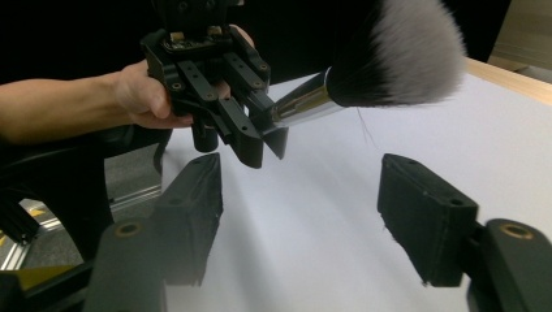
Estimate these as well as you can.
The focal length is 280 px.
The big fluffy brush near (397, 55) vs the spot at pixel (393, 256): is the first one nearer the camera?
Yep.

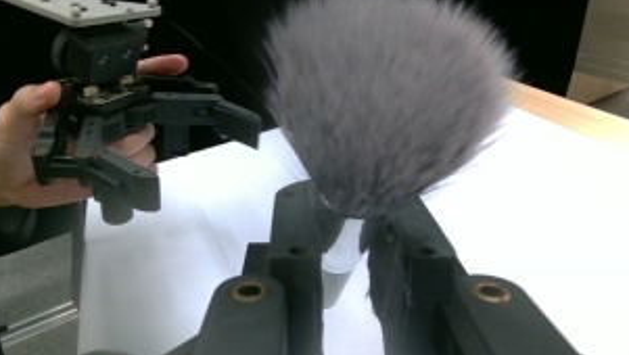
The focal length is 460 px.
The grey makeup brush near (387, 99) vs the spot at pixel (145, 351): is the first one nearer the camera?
Yep.

